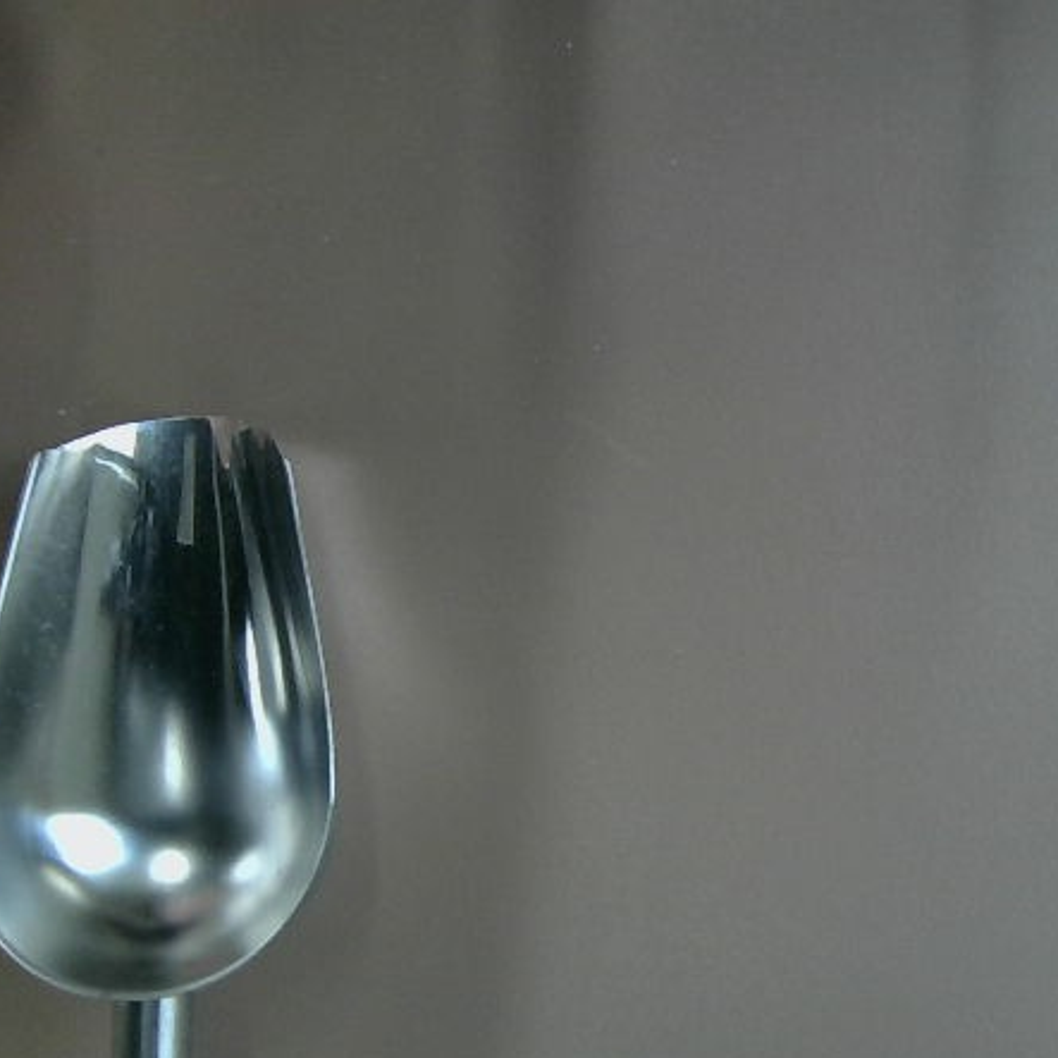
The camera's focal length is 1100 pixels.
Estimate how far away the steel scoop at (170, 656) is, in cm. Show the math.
True size ≈ 14.7 cm
Edge pixels: (107, 997), (214, 420)
Size in the image = √((214 − 107)² + (997 − 420)²) = 587 px
Distance = focal length × true size / size in the image = 1100 × 14.7 / 587 = 27.5 cm
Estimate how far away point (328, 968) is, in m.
0.312
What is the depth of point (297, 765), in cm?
27.9
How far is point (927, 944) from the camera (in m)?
0.302
